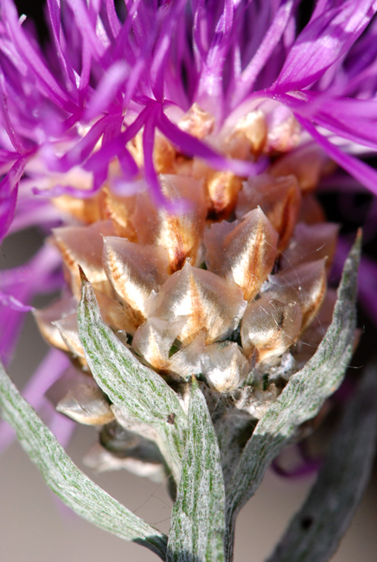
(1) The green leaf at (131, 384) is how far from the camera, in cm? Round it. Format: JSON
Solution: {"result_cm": 4}
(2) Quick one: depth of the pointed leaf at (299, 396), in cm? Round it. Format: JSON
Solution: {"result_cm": 4}
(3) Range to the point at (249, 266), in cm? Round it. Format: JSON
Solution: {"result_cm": 4}
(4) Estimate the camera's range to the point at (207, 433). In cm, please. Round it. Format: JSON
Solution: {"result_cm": 4}
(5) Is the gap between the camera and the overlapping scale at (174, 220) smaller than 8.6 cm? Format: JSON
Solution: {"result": true}
